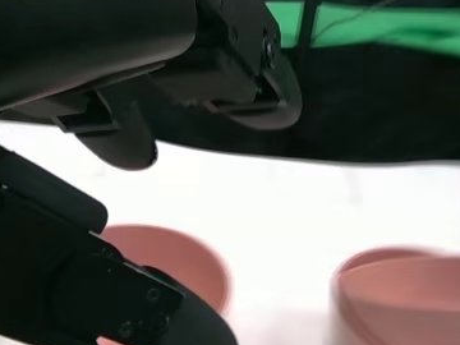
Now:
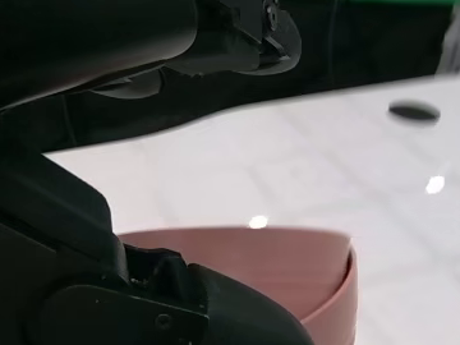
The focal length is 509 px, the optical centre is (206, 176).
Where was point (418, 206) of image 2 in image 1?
out of view
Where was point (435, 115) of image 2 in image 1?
out of view
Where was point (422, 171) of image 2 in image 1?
out of view
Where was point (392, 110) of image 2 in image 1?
out of view
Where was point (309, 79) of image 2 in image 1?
out of view
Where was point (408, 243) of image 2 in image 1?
out of view
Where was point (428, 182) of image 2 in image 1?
out of view
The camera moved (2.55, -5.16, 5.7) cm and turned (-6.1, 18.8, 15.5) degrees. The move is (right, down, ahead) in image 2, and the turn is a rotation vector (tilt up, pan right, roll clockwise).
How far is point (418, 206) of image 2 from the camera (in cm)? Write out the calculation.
In image 1: out of view, so can't triangulate
Depth by eye ≈ 43.3 cm
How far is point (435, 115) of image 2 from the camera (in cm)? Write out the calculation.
In image 1: out of view, so can't triangulate
Depth by eye ≈ 58.3 cm
